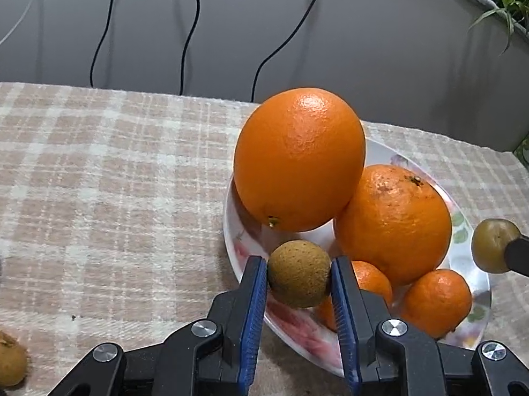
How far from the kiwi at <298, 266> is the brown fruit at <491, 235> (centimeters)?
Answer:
11.7 centimeters
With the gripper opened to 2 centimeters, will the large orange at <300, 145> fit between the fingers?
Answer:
no
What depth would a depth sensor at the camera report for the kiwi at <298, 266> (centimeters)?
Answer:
11.7 centimeters
